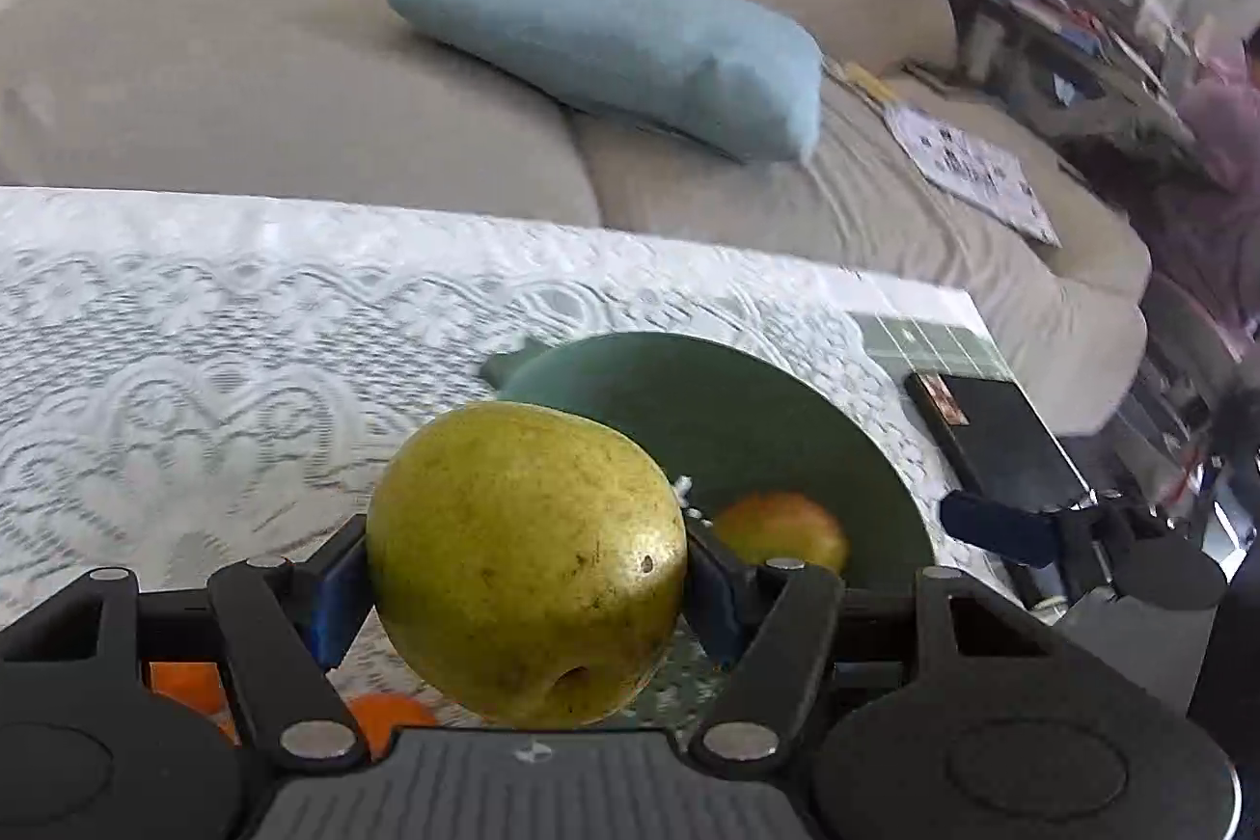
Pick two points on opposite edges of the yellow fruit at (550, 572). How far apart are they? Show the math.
Actual size ≈ 5.6 cm
Edge pixels: (368, 524), (678, 606)
Size in the image = √((678 − 368)² + (606 − 524)²) = 321 px
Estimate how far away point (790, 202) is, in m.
0.678
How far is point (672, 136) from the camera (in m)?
0.699
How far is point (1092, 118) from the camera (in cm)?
112.1
